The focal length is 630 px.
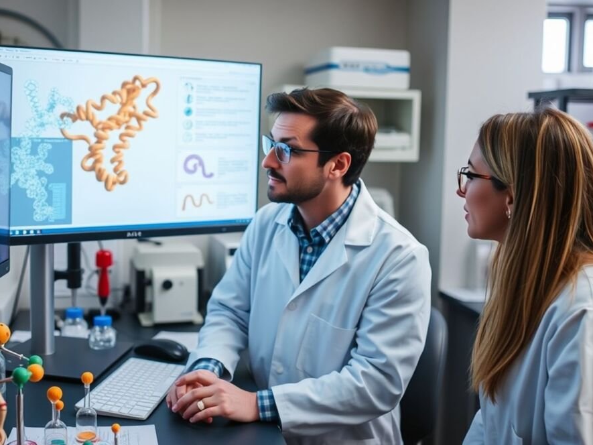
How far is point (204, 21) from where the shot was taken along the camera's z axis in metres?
2.50

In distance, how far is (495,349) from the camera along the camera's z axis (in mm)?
1112

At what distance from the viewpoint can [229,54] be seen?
8.31 ft

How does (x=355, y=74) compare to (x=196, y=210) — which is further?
(x=355, y=74)

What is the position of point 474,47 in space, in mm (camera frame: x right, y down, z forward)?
(664, -652, 2351)

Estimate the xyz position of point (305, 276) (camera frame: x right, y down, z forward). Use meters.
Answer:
(0.02, 0.12, 1.44)

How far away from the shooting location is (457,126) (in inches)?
93.3

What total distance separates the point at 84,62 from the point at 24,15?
1213 mm

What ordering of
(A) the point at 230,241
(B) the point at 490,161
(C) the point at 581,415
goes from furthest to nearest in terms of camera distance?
(A) the point at 230,241 > (B) the point at 490,161 > (C) the point at 581,415

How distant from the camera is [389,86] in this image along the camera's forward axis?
2361mm

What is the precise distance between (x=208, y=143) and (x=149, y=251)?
1.92 feet

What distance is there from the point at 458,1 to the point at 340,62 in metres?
0.49

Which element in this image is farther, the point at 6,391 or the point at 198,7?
the point at 198,7

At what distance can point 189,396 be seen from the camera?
3.78 feet

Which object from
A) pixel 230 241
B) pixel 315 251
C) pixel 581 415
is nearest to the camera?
pixel 581 415

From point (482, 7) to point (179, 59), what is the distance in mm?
1341

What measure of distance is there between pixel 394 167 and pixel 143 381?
5.74ft

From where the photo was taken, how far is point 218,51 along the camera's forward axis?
8.27 feet

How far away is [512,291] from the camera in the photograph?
42.9 inches

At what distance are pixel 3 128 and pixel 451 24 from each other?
171cm

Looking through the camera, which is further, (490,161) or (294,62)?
(294,62)

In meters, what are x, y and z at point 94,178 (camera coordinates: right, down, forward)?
(-0.46, -0.10, 1.43)

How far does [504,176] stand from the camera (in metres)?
1.11
